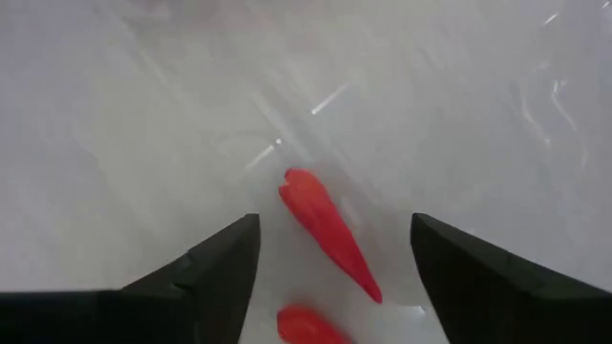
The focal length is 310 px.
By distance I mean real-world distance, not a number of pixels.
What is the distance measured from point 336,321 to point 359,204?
45mm

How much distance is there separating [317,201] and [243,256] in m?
0.037

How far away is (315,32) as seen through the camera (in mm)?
126

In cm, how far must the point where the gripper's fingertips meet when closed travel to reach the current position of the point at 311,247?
1.7

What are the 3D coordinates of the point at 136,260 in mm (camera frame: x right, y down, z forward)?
(-65, 33, 117)

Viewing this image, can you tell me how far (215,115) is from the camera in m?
0.122

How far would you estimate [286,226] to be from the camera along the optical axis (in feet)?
0.394

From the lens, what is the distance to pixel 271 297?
4.66 inches

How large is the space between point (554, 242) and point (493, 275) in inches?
3.30

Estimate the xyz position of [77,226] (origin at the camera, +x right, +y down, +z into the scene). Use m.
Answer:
(-0.088, 0.020, 0.117)

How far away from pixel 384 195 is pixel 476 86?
0.060m

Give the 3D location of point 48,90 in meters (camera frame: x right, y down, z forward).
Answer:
(-0.102, -0.033, 0.120)

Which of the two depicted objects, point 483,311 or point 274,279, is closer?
point 483,311

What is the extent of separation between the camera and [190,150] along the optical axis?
0.121 meters

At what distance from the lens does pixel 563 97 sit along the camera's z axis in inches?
5.09

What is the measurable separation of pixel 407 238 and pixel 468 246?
41 millimetres

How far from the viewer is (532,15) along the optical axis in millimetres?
131

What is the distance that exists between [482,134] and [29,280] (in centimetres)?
18.5

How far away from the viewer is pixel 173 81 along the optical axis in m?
0.122

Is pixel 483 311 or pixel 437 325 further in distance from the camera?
pixel 437 325

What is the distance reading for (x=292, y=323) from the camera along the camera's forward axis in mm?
113

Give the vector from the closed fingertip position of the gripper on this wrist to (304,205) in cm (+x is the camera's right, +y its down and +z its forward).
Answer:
(-1.2, -0.7, 0.2)

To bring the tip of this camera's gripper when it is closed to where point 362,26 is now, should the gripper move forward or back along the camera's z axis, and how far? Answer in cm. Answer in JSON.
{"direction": "forward", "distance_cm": 1.8}

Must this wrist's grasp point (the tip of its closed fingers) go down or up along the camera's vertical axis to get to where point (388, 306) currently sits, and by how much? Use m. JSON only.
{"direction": "down", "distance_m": 0.033}
